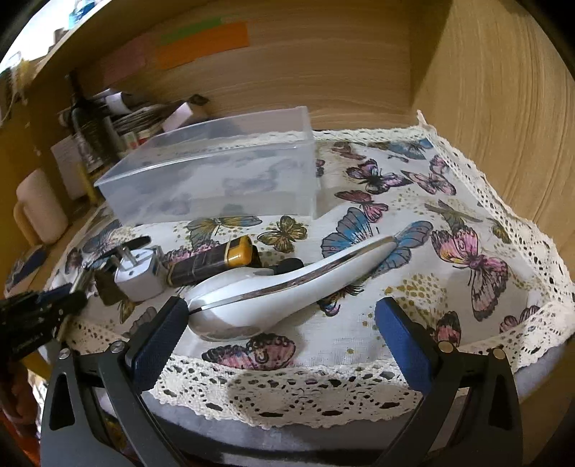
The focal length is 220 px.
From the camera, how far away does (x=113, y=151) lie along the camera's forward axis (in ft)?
1.032

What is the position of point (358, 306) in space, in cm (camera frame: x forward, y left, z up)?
(13.2, -5.0, -4.4)

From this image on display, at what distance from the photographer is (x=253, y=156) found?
0.170 m

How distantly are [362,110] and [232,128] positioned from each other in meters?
0.266

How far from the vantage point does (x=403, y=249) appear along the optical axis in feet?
0.474

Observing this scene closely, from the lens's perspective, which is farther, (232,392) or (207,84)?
(207,84)

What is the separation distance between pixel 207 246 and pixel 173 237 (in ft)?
0.147

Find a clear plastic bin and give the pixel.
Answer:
[222, 183]

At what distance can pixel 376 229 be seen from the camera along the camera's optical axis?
18.5 centimetres

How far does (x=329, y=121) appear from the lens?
40.1cm

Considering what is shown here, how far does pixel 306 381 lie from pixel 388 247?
99 mm

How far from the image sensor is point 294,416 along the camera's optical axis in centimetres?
8.5

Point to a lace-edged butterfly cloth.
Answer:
(413, 223)

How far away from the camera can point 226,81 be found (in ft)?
1.159

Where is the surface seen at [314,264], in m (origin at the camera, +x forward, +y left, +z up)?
(0.124, -0.019, -0.015)

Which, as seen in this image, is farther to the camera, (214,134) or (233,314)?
(214,134)

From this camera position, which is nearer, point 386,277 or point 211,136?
point 386,277

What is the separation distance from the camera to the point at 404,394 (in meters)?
0.084

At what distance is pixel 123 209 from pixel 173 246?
100 mm
